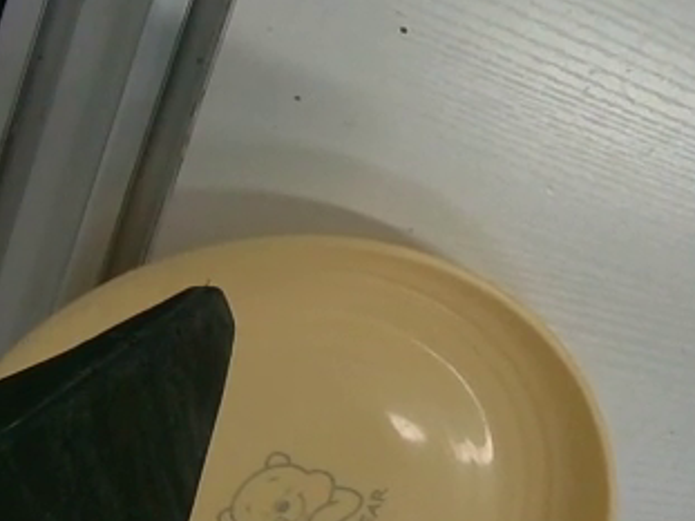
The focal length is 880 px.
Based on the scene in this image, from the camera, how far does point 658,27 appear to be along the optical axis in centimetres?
25.0

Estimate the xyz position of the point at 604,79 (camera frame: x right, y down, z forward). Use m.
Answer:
(0.077, -0.055, 0.253)

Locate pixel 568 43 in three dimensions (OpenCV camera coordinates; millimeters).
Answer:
(65, -64, 248)

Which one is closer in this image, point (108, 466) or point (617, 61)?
point (108, 466)

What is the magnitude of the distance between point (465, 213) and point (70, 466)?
0.175 m

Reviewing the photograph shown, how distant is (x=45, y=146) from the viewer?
0.255 meters

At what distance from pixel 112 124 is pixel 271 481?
115mm

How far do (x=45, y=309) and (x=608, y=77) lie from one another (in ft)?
0.583

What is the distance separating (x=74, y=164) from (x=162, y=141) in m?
0.025

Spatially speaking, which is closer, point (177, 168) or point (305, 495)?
point (177, 168)

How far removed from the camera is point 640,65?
25.3 cm

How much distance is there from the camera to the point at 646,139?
260 mm

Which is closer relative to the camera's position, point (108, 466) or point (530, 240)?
point (108, 466)

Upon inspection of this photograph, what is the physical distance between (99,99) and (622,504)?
0.214 metres

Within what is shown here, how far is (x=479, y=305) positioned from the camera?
0.820 ft

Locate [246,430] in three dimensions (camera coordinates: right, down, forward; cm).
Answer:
(-2.9, 5.0, 27.0)

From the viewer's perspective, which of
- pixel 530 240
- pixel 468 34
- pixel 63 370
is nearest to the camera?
pixel 63 370

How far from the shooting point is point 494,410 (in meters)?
0.277

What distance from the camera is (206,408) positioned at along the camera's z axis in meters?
0.146

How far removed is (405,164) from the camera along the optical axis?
25.4 centimetres

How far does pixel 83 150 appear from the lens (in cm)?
25.4

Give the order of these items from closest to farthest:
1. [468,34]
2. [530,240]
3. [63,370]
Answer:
[63,370] < [468,34] < [530,240]

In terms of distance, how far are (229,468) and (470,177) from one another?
0.113 metres
